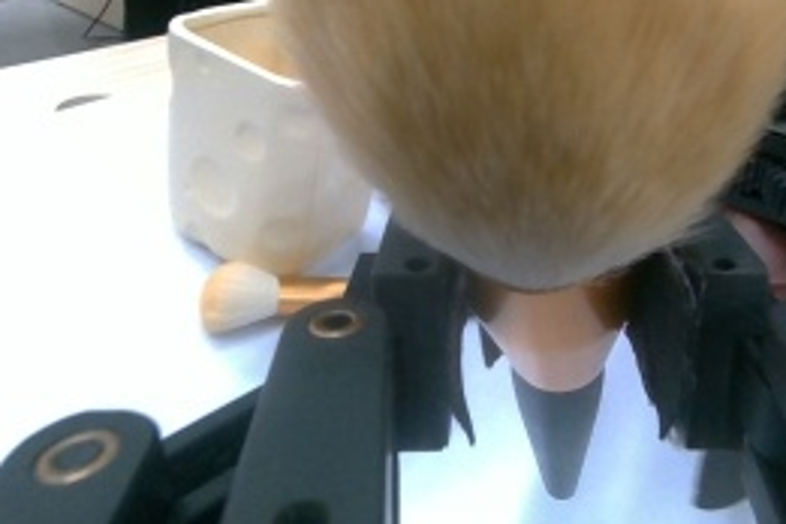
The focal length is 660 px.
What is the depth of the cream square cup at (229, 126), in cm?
29.0
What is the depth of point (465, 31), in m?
0.051
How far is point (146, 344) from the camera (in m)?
0.266
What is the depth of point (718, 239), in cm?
8.2
